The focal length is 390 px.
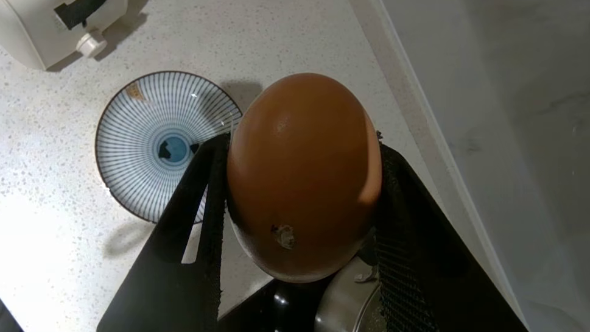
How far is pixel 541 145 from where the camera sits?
0.503 m

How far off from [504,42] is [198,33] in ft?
1.173

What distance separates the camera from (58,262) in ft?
1.286

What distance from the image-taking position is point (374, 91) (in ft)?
1.877

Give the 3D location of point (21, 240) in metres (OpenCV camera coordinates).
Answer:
(-0.279, 0.076, 0.378)

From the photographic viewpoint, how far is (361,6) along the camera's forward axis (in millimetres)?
567

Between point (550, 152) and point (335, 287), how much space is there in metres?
0.304

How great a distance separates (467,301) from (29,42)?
14.23 inches

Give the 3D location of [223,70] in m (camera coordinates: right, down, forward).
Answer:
(-0.088, -0.116, 0.476)

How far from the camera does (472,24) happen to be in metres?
0.501

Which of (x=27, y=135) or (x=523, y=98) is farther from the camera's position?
(x=523, y=98)

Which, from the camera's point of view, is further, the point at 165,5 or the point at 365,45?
the point at 365,45

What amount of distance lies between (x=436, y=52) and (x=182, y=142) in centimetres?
36.1

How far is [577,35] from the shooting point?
0.421m

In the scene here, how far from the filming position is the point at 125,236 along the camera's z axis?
0.422 m

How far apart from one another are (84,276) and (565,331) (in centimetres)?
66.9

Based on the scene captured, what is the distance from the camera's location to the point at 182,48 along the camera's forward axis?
17.94 inches

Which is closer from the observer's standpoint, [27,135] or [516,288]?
[27,135]

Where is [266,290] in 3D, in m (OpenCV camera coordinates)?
(-0.038, 0.158, 0.498)

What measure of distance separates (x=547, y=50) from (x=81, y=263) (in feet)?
1.806

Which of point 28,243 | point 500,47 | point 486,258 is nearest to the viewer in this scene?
point 28,243

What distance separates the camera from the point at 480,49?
50.6cm

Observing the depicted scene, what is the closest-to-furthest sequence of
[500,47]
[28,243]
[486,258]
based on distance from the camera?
[28,243]
[500,47]
[486,258]
